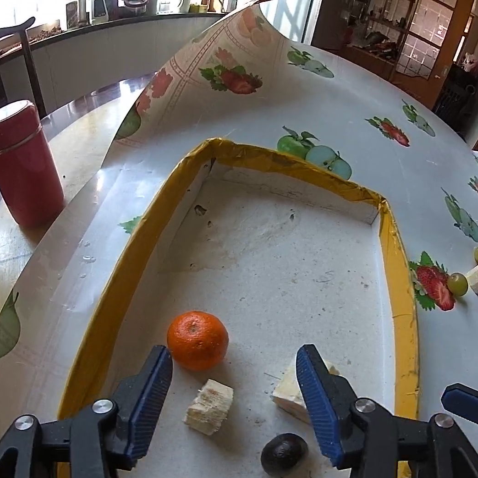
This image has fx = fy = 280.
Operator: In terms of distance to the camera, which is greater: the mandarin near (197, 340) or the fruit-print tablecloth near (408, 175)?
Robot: The fruit-print tablecloth, by depth.
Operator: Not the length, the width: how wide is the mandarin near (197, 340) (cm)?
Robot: Around 3.5 cm, I'd say.
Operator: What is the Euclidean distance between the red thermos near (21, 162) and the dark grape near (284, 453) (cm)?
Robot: Around 31.0 cm.
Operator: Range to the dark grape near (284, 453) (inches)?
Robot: It's 5.0 in away.
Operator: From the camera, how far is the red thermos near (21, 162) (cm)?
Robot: Roughly 19.2 cm.
